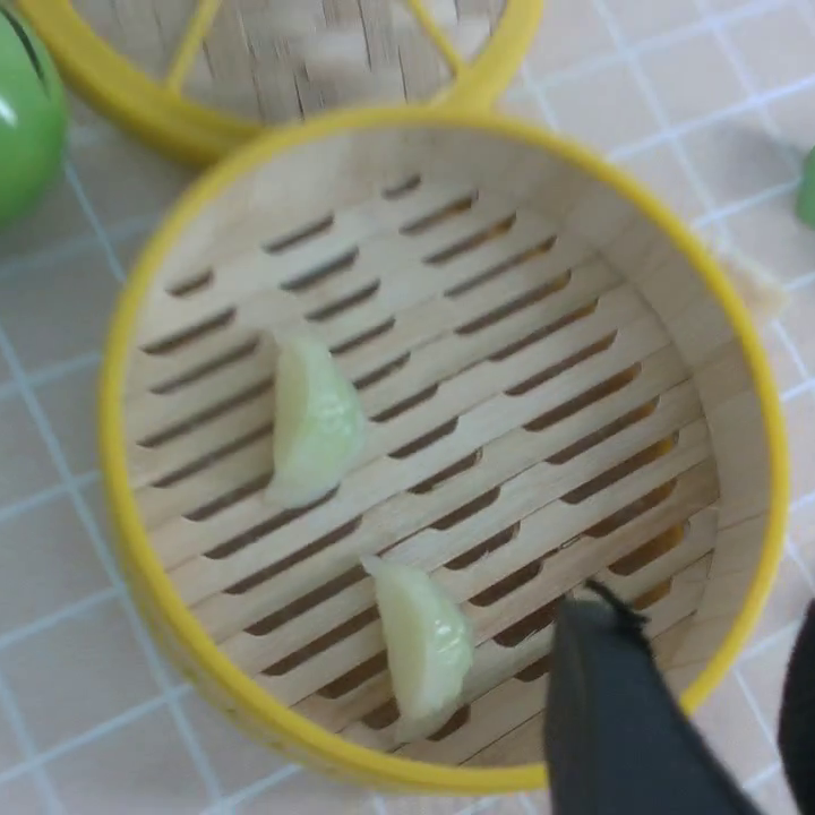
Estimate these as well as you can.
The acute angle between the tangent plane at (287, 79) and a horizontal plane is 9 degrees.
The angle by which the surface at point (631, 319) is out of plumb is 39 degrees.
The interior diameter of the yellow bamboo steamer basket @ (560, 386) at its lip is 20.2 centimeters.
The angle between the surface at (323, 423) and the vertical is 50 degrees.
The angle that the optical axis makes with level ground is 68 degrees.
